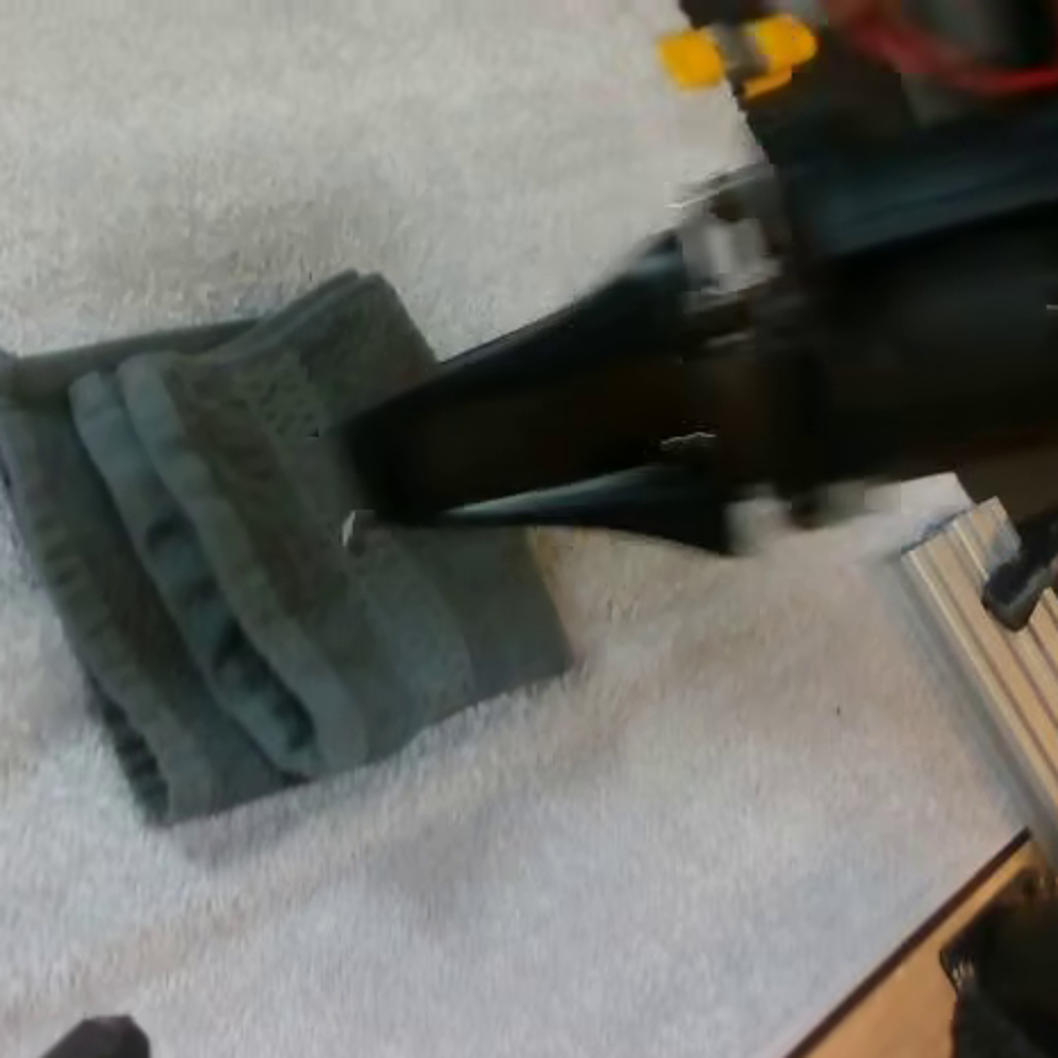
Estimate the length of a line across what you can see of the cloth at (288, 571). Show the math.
Physical size ≈ 13.5 cm
Edge pixels: (184, 332), (370, 760)
Size in pixels = sqrt((370 - 184)^2 + (760 - 332)^2) = 467 px
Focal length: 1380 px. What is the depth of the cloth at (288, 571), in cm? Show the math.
Distance = focal length * physical size / size in pixels = 1380 * 13.5 / 467 = 39.9 cm
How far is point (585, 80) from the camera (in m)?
0.556
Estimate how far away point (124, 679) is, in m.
0.358
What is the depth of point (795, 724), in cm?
52.1
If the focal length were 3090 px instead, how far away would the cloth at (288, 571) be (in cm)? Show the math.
Distance = focal length * physical size / size in pixels = 3090 * 13.5 / 467 = 89.3 cm
